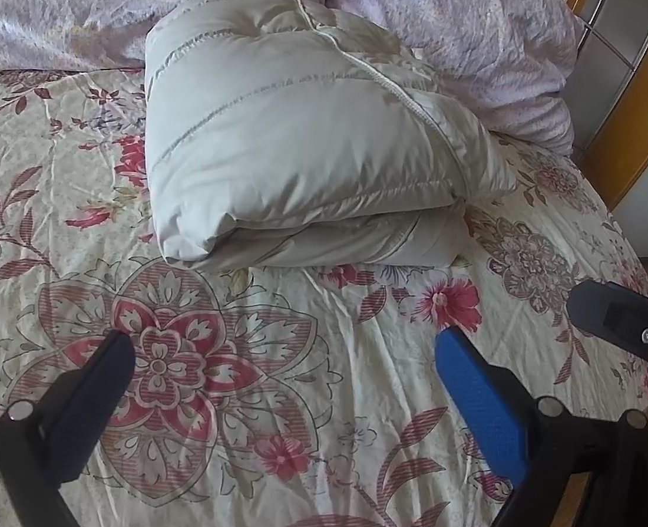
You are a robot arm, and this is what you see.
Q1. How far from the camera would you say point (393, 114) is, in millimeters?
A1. 223 mm.

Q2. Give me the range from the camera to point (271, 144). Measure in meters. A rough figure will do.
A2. 0.19 m.

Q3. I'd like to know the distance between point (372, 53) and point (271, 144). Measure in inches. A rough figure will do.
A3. 7 in.

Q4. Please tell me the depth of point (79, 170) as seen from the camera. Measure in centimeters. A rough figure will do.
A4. 25 cm.

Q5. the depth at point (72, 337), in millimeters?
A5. 179 mm.

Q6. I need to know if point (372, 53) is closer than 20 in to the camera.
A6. Yes.

